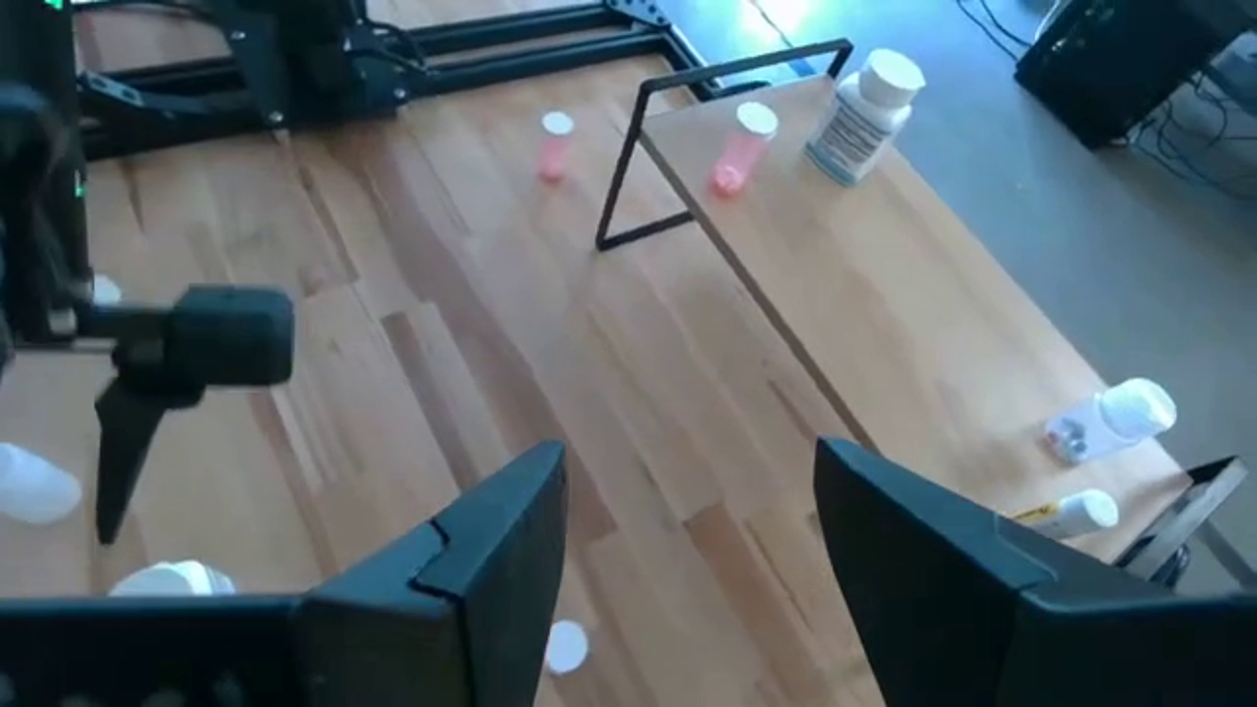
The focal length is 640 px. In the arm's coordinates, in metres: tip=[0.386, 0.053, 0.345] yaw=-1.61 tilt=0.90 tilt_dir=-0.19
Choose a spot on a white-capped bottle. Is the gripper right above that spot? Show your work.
White-capped bottle: at (861, 126)
Spot straight below the gripper: (555, 651)
Offset right in the image ≈ 0.173 m
Offset up in the image ≈ 0.317 m
Image right, in the arm's axes = (cos(yaw), sin(yaw)) = (cos(-1.61), sin(-1.61)) = (-0.039, -0.999)
Image up, in the arm's axes = (-sin(yaw), cos(yaw)) = (0.999, -0.039)
Move = offset right · image right + offset up · image up = 0.173 · (-0.039, -0.999) + 0.317 · (0.999, -0.039) = (0.310, -0.185) m
Goal = tip + move = (0.386, 0.053) + (0.310, -0.185) = (0.696, -0.132) m
Distance to move = √(0.310² + (-0.185)²) = 0.361 m
Lined up (within 0.02 m)? 0.361 ≥ 0.02, so no
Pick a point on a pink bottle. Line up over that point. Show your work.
Pink bottle: at (749, 138)
Spot straight below the gripper: (555, 651)
Offset right in the image ≈ 0.093 m
Offset up in the image ≈ 0.297 m
Image right, in the arm's axes = (cos(yaw), sin(yaw)) = (cos(-1.61), sin(-1.61)) = (-0.039, -0.999)
Image up, in the arm's axes = (-sin(yaw), cos(yaw)) = (0.999, -0.039)
Move = offset right · image right + offset up · image up = 0.093 · (-0.039, -0.999) + 0.297 · (0.999, -0.039) = (0.293, -0.104) m
Goal = tip + move = (0.386, 0.053) + (0.293, -0.104) = (0.679, -0.051) m
Distance to move = √(0.293² + (-0.104)²) = 0.311 m
Lined up before the move (within 0.02 m)? 0.311 ≥ 0.02, so no
